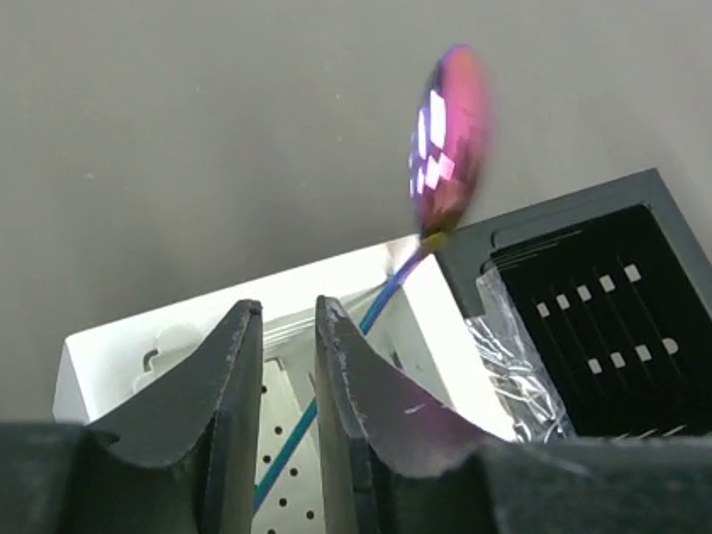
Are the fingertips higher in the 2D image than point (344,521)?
yes

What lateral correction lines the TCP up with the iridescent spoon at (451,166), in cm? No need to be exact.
5 centimeters to the right

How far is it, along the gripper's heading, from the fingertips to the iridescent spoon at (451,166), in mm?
51 millimeters

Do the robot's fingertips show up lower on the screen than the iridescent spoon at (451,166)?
yes

